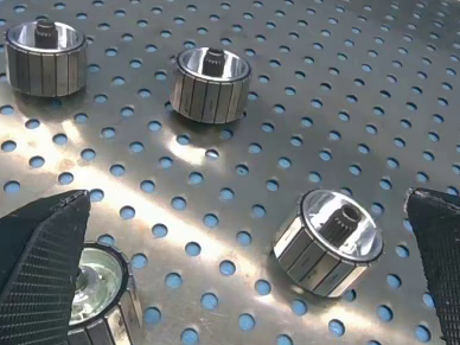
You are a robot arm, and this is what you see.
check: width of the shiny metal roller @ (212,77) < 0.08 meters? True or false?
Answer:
True
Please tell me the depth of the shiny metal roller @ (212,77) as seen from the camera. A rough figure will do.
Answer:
I'd say 22 centimeters.
